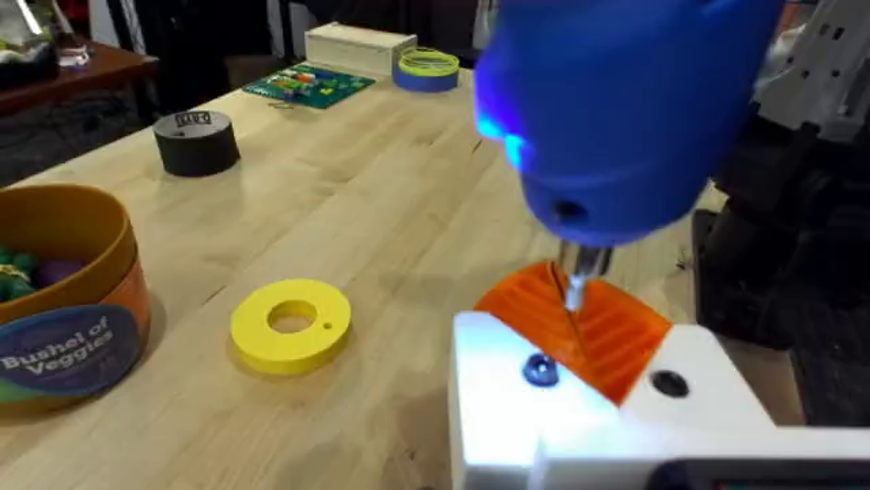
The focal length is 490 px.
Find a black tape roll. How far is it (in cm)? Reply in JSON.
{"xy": [195, 140], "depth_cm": 55.2}
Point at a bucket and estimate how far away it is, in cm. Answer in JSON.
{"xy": [68, 320], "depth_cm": 28.0}
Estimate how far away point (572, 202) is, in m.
0.092
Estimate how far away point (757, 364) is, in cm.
38.2
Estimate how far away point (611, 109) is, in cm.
7.6
